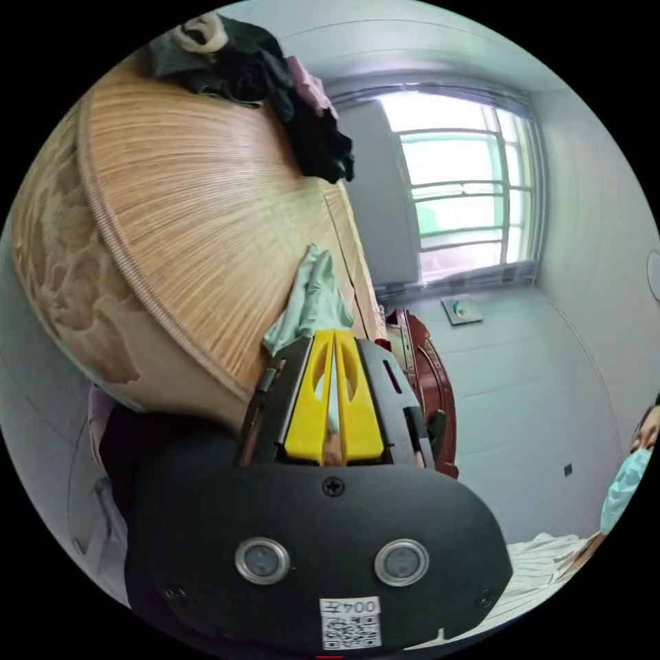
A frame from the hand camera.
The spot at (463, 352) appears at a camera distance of 91 inches.
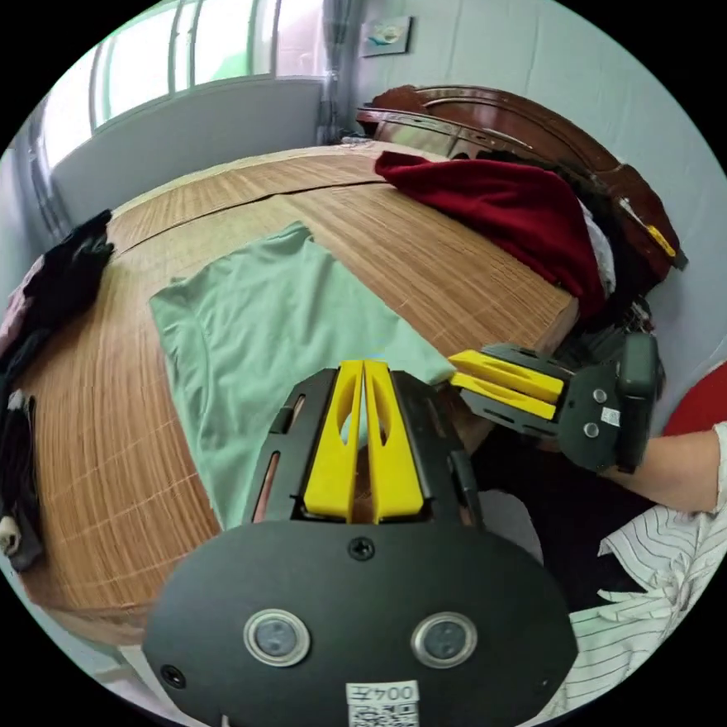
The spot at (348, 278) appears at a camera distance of 16 inches.
